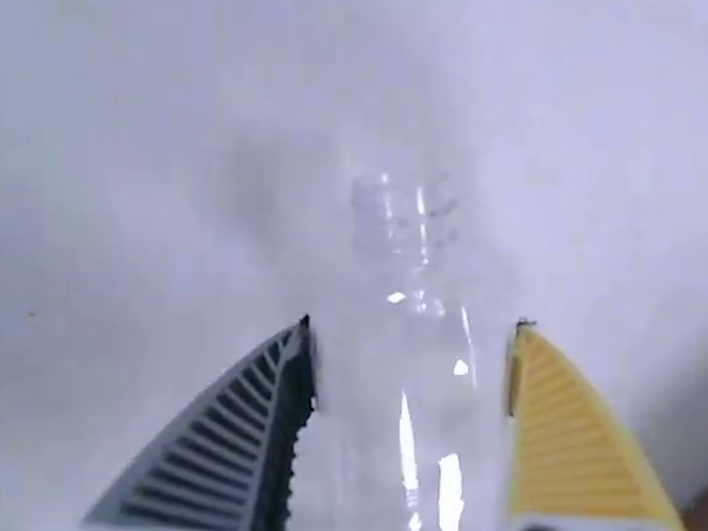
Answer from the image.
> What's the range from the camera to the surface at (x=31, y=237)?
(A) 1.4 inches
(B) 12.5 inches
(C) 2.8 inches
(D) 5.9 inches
(D)
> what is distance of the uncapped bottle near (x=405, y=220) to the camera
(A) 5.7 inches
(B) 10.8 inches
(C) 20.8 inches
(A)
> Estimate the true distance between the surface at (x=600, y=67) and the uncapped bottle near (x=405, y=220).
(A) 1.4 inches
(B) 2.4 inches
(B)
